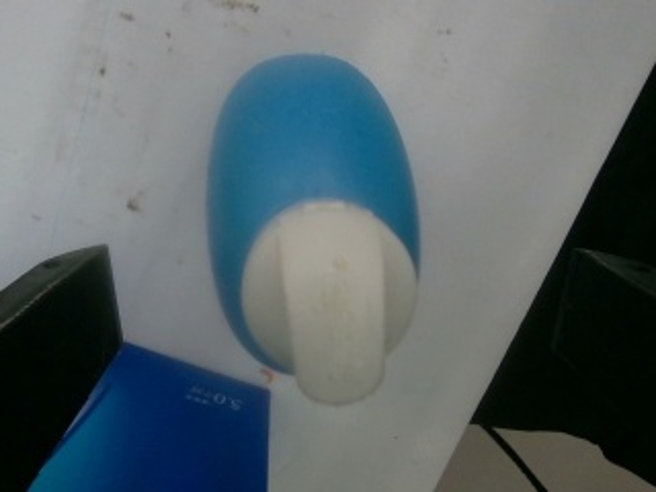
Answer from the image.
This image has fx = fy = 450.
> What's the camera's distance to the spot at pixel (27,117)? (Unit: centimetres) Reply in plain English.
From where the picture was taken, the spot at pixel (27,117) is about 23.5cm away.
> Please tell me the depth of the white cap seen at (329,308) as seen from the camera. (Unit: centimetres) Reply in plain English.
The depth of the white cap seen at (329,308) is 7.6cm.
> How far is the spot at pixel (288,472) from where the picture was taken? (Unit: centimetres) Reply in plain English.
The spot at pixel (288,472) has a depth from the camera of 30.8cm.
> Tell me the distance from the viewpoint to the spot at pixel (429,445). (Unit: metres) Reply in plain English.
The z-distance from the camera to the spot at pixel (429,445) is 0.316m.
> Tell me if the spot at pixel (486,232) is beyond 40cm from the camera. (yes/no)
no
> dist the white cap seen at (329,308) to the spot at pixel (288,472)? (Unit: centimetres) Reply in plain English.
The segment joining the white cap seen at (329,308) and the spot at pixel (288,472) has a length of 27.6cm.
